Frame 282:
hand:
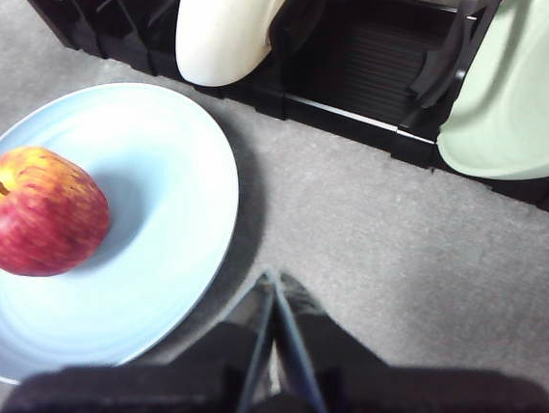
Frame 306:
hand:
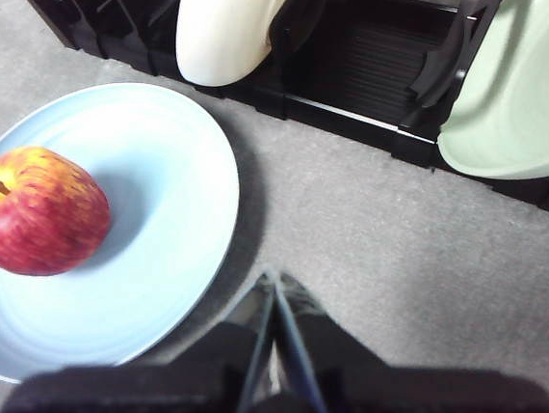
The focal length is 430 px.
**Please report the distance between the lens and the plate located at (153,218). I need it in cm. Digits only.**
28.0

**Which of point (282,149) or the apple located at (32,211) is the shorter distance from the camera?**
apple located at (32,211)

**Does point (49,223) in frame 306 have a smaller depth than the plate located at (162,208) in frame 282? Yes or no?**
Yes.

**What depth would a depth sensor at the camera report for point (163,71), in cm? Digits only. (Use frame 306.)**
33.4

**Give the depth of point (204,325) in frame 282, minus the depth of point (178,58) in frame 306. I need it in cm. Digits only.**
4.1

